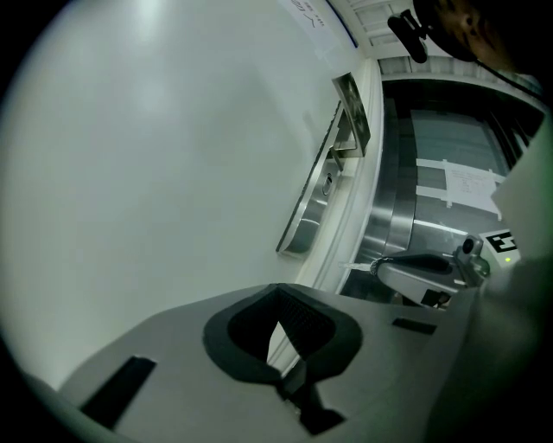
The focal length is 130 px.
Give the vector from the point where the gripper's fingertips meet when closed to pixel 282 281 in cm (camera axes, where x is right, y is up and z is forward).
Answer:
(0.1, -4.2, 8.3)

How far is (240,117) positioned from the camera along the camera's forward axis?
3.99 inches

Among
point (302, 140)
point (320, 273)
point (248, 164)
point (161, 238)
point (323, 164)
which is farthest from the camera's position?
point (320, 273)

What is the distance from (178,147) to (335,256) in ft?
0.89

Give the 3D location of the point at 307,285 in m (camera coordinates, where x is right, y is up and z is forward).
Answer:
(0.054, -0.115, 0.216)

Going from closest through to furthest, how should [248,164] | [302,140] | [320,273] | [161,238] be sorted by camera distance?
[161,238]
[248,164]
[302,140]
[320,273]

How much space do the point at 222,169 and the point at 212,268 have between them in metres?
0.09

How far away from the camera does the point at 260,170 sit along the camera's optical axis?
130 millimetres

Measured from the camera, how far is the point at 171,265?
8.8cm

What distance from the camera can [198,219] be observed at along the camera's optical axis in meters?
0.10

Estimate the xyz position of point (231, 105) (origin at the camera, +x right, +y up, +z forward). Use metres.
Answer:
(-0.042, 0.105, 0.092)

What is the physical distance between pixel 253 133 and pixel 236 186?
5.6 cm

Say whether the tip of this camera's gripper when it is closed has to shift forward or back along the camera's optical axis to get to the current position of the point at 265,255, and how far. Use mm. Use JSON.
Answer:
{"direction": "forward", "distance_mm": 49}

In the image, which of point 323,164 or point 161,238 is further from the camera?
point 323,164

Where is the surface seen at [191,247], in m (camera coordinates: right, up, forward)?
(-0.073, -0.022, 0.098)

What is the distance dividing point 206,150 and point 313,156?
150 mm

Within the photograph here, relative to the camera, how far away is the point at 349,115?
0.13 m

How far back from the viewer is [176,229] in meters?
0.09

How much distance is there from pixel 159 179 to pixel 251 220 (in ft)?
0.30

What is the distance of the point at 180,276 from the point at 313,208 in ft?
0.59

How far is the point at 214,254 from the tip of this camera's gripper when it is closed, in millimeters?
70

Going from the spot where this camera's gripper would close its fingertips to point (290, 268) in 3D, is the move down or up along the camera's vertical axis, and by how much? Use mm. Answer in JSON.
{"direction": "down", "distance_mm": 23}

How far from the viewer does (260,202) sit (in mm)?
139

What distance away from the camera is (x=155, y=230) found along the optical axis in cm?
7.7

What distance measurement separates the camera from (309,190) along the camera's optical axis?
180mm

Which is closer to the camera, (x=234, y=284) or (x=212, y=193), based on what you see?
(x=212, y=193)

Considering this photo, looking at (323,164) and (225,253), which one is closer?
(225,253)
